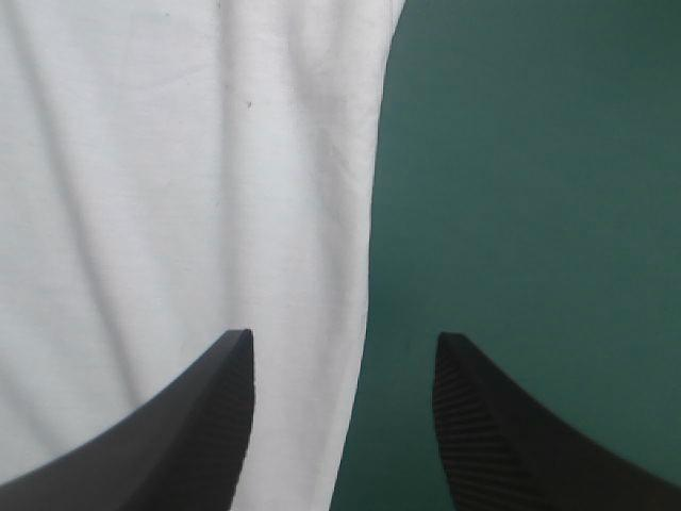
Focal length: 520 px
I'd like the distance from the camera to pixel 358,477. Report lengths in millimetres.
262 mm
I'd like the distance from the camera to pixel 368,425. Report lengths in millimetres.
262 mm
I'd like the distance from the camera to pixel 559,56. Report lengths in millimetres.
271 mm
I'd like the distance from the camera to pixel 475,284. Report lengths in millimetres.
266 mm
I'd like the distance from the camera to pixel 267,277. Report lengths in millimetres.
242 mm
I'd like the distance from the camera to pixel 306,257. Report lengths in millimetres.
247 mm
